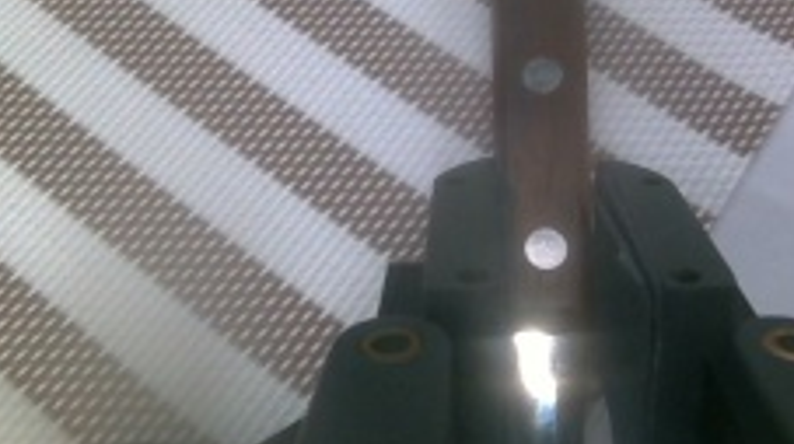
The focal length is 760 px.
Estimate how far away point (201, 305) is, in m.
0.110
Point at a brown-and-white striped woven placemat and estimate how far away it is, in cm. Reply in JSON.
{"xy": [117, 12], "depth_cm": 12.8}
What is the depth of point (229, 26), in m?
0.127
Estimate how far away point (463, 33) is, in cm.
12.7
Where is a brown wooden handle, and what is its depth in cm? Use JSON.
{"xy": [543, 148], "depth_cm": 9.1}
